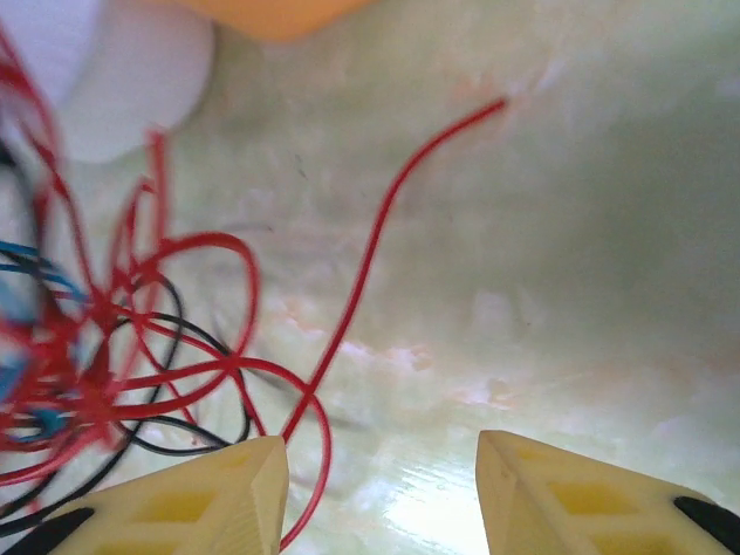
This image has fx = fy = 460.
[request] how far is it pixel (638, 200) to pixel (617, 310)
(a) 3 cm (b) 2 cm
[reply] (a)
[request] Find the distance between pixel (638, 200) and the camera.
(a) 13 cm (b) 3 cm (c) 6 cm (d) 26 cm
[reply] (a)
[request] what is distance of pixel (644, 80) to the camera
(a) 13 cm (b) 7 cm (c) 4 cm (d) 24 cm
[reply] (a)
